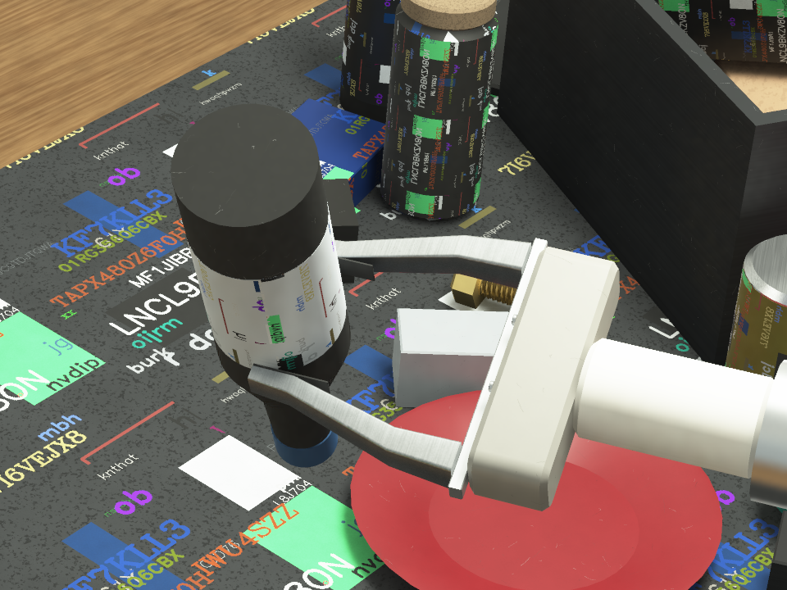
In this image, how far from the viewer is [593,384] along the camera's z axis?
1.178m

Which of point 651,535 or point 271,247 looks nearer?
point 271,247

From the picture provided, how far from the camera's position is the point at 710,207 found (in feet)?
5.309

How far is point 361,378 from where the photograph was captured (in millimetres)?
1620

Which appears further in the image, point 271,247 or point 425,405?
point 425,405

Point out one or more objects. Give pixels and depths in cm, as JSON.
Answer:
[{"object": "plate", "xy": [561, 546], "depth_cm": 150.4}]

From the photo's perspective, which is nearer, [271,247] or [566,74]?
[271,247]

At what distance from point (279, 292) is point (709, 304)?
529 mm

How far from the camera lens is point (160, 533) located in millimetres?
1495

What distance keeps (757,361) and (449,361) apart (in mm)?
172

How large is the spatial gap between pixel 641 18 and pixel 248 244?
1.913 feet

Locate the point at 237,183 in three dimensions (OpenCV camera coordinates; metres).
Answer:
(-0.063, -0.045, 1.129)

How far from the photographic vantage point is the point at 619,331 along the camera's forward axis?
1677 mm

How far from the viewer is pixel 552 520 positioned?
152.2 cm

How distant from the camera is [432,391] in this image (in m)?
1.593

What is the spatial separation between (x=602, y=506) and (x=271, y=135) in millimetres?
463

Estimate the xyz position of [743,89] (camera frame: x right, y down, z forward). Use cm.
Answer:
(21.9, -12.8, 176.2)

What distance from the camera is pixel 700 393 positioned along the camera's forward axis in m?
1.169
